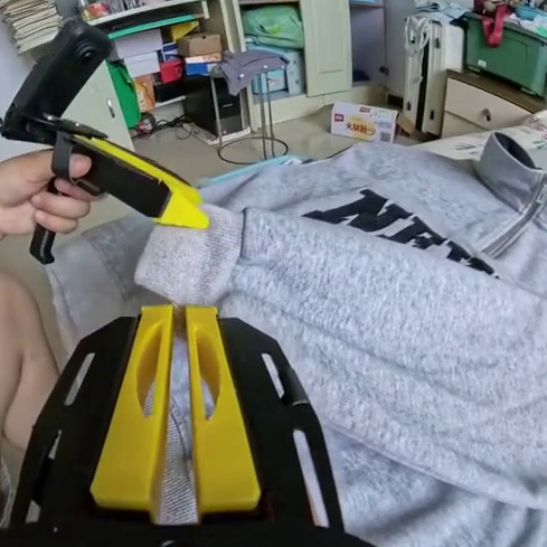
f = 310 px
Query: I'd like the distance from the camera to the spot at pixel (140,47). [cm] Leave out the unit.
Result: 179.7
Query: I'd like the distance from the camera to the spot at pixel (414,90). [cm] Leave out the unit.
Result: 190.0
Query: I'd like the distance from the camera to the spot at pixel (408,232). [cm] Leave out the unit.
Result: 41.6
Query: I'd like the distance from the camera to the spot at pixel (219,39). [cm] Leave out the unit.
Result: 184.1
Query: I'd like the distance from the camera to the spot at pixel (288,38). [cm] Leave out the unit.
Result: 200.4
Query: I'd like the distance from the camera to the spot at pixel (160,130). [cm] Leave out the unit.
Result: 238.9
